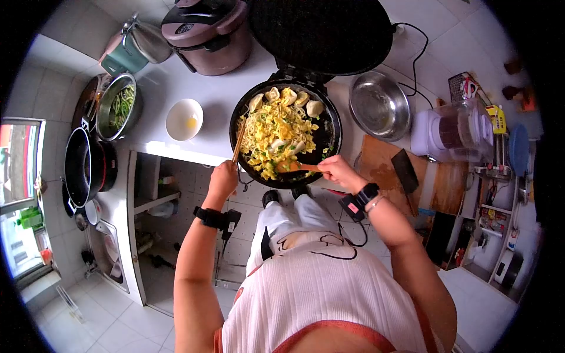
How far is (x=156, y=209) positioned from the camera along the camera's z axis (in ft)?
3.67

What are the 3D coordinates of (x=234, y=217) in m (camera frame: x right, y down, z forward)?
(-0.082, 0.078, 0.385)

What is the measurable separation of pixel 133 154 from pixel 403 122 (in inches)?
44.30

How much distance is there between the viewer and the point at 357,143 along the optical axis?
1.915 ft

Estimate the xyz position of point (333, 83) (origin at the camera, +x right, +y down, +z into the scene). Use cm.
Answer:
(22.0, -35.1, 55.5)

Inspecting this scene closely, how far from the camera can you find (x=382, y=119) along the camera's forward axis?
0.58 metres

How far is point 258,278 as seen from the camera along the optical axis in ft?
0.82

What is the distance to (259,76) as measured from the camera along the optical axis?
0.54 m

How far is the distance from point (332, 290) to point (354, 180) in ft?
0.86

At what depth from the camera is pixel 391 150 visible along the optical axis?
56.8 cm

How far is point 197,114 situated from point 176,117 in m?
0.07

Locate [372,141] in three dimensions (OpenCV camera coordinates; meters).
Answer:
(0.363, -0.145, 0.572)

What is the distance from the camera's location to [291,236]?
0.45 metres

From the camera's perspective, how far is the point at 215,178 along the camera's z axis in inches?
15.79

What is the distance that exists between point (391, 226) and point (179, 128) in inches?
25.58

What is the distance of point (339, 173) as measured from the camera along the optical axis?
1.379ft
